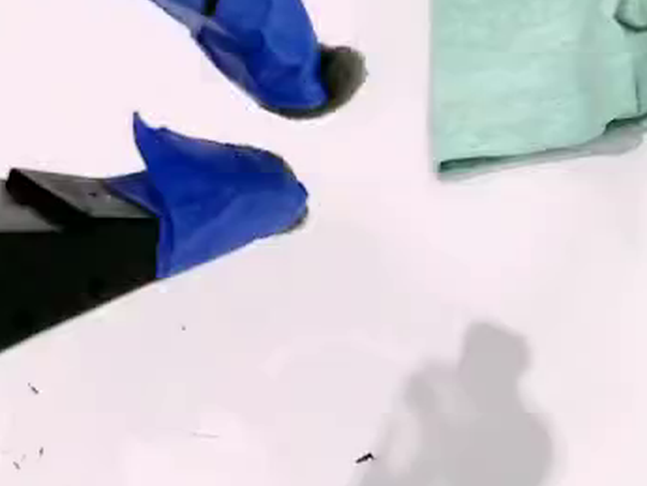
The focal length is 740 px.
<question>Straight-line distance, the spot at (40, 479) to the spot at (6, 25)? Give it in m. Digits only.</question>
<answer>0.161</answer>
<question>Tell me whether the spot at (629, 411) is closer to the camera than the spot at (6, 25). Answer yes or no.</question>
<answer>Yes.</answer>
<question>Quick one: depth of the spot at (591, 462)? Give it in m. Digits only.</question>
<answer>0.154</answer>
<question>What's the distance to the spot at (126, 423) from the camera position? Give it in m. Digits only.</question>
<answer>0.228</answer>
